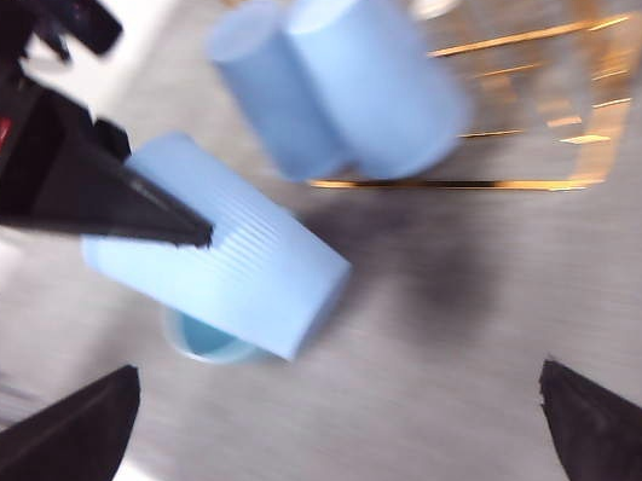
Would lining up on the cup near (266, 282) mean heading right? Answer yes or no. No
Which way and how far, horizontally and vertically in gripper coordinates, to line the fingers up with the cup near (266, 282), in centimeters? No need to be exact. 3 centimeters left / 3 centimeters down
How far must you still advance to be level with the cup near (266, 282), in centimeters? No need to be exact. 11 centimeters
